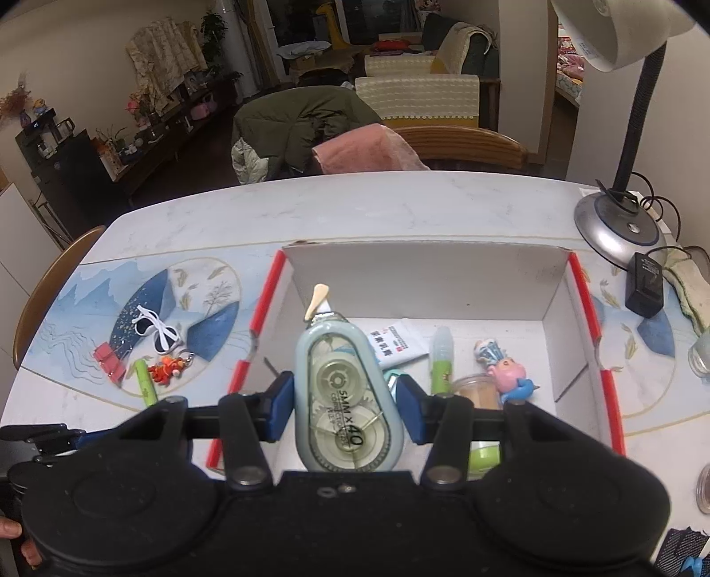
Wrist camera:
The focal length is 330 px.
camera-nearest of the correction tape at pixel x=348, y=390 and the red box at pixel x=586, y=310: The correction tape.
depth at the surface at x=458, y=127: 60.3 cm.
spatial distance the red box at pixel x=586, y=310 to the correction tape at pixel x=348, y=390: 21.5 cm.
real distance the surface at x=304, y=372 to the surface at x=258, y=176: 122.4 cm.
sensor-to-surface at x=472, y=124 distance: 163.3 cm.
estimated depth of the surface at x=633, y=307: 30.9 cm.
